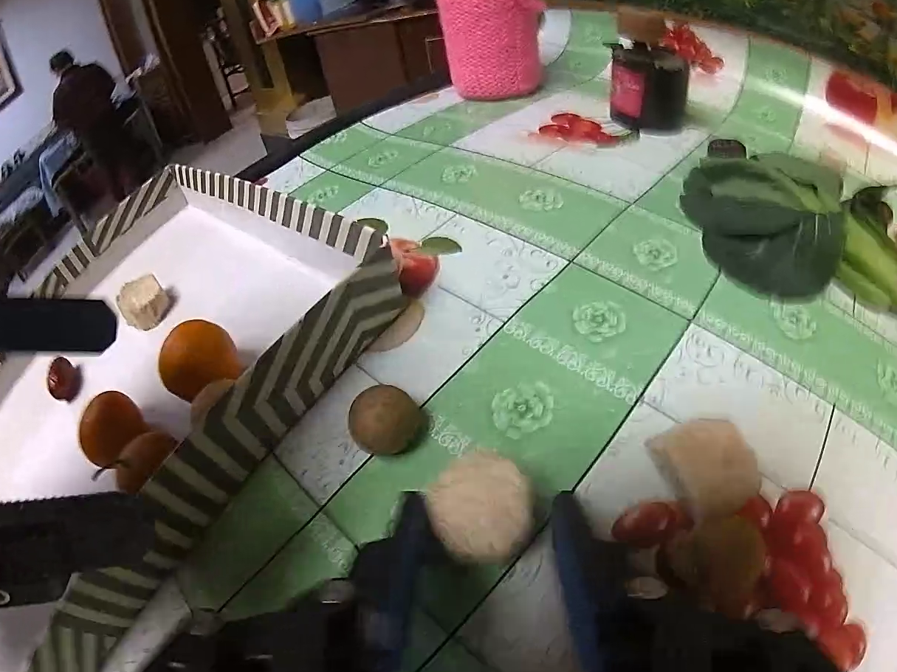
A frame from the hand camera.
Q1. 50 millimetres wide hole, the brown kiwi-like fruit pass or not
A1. Yes

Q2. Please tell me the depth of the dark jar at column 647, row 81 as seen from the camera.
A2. Approximately 237 millimetres

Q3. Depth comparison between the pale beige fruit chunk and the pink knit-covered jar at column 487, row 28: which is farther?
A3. The pink knit-covered jar

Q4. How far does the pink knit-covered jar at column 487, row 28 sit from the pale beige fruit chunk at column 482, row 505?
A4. Approximately 338 millimetres

